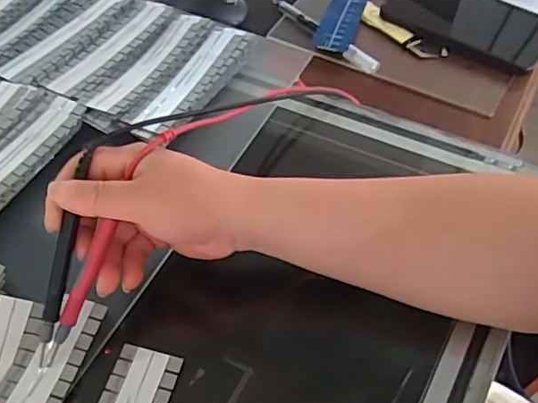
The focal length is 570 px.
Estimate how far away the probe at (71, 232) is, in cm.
33.4
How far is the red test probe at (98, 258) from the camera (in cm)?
33.0
